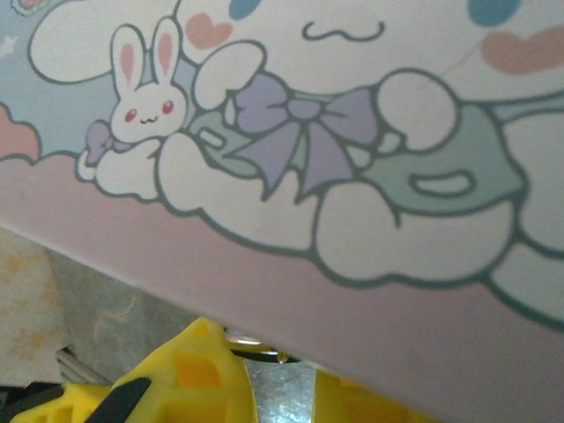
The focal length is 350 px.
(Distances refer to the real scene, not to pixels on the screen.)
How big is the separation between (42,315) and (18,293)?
0.194ft

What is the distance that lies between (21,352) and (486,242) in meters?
0.745

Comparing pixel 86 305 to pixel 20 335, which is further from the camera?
pixel 20 335

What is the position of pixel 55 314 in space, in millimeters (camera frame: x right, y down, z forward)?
(-413, 189, 611)

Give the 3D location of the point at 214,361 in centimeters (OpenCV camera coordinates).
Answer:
(-1.5, 3.1, 7.0)

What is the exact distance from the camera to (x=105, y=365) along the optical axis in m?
0.484

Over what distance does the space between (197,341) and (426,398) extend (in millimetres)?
47

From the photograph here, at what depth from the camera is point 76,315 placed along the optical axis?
50.5 cm

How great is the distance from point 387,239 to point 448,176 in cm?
1.6

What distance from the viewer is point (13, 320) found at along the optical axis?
565 mm

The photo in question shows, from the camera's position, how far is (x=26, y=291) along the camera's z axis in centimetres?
57.6

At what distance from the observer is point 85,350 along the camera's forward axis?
0.521 metres

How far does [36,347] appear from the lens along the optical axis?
592 millimetres

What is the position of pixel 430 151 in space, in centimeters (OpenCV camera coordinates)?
(2.7, -1.1, 6.3)

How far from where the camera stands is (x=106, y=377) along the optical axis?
0.496 metres

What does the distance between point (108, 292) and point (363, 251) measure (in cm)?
42.9

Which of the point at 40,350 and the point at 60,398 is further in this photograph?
the point at 40,350

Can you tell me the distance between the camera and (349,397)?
0.189ft

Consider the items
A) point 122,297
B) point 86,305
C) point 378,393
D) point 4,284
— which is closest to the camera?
point 378,393

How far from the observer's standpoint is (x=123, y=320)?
408 millimetres

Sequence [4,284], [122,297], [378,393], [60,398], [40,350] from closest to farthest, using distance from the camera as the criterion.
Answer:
[378,393] < [60,398] < [122,297] < [4,284] < [40,350]

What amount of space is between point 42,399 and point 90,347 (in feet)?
1.311

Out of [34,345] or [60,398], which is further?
[34,345]
